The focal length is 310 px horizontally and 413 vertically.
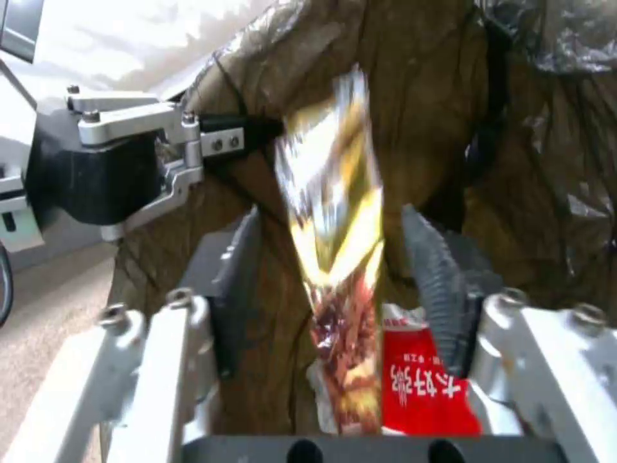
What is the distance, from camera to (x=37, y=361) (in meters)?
0.65

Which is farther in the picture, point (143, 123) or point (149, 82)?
point (149, 82)

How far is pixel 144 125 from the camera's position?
13.5cm

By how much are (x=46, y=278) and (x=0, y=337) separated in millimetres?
131

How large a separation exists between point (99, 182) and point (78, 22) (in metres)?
0.64

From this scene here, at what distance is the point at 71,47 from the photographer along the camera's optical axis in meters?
0.58

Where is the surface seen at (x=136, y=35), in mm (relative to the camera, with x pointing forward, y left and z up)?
(626, 351, 296)

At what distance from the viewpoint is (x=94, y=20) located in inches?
23.16

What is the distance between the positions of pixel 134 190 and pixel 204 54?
25.64 inches

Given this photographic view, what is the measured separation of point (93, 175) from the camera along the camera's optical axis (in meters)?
0.12

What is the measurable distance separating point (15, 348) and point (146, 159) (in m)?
0.81

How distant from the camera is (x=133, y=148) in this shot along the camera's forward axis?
13.1cm

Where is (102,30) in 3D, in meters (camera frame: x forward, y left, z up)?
(0.598, 0.401, 0.290)

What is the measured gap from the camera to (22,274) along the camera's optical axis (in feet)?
2.65

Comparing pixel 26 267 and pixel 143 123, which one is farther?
pixel 26 267

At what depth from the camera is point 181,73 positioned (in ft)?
2.26

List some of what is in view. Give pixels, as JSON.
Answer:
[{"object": "red carton", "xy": [418, 386]}]
